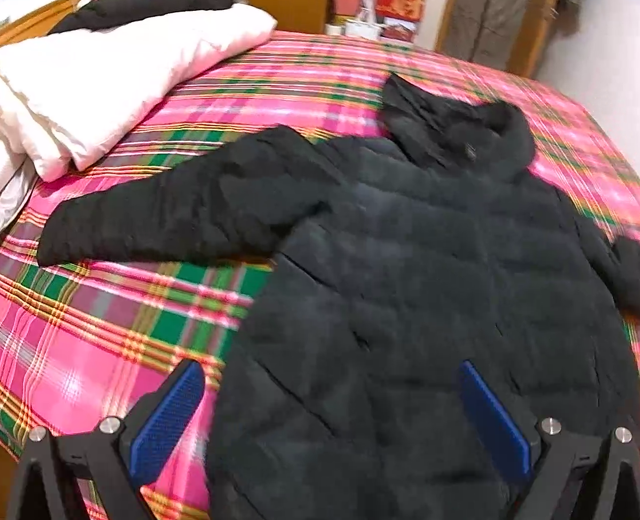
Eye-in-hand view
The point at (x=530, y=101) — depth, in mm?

approx. 737mm

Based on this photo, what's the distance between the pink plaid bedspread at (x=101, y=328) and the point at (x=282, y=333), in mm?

approx. 209mm

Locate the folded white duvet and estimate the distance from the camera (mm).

(x=101, y=81), 393mm

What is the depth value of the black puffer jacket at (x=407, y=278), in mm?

approx. 279mm

